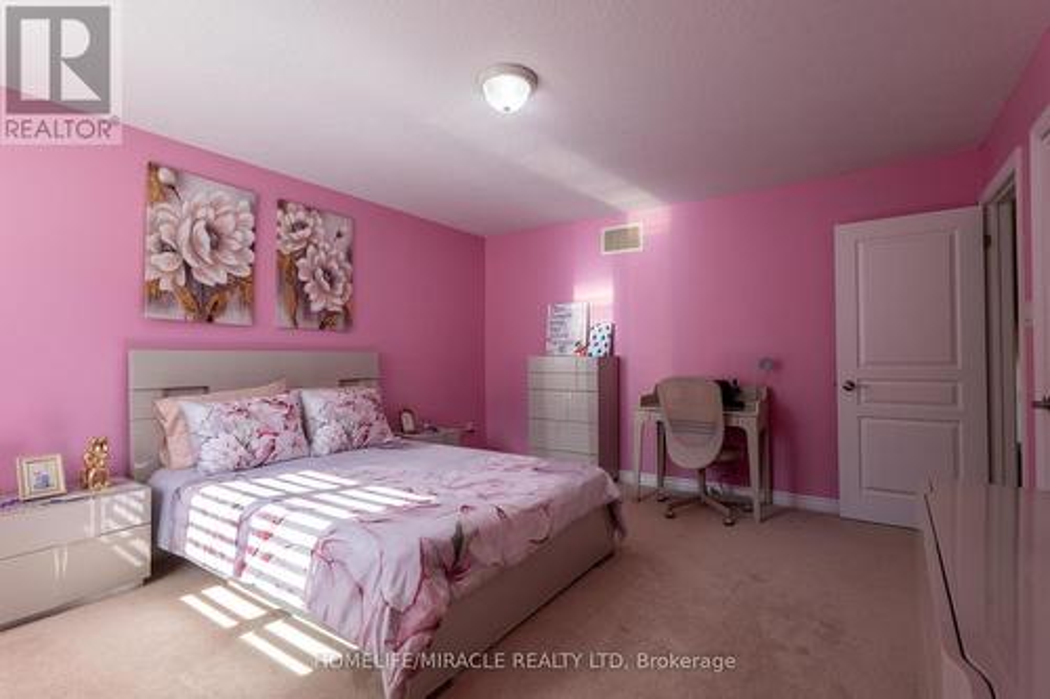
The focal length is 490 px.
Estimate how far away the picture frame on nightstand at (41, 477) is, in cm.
219.1
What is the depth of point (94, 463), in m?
2.348
